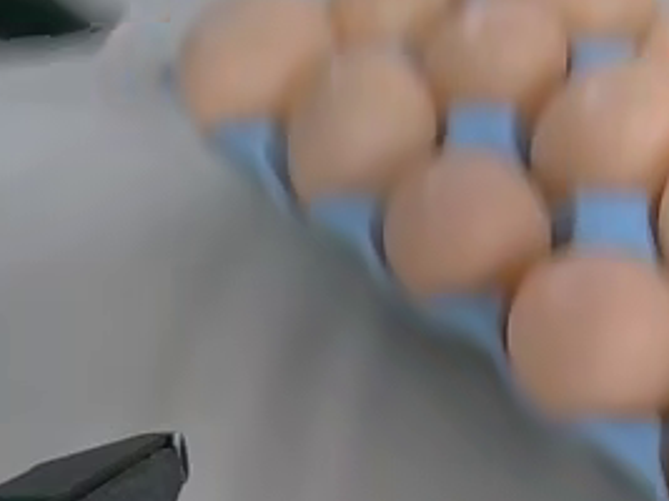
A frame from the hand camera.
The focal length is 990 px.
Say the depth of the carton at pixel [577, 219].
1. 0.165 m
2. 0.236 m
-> 2
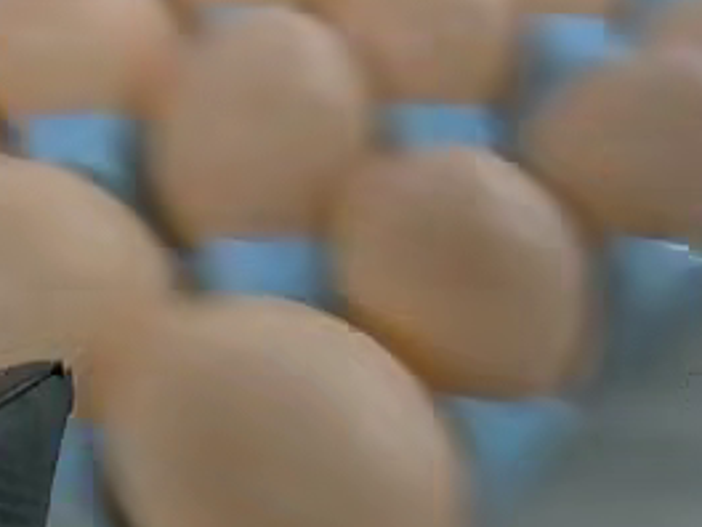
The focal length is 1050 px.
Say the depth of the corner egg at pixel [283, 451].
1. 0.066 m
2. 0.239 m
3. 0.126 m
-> 3
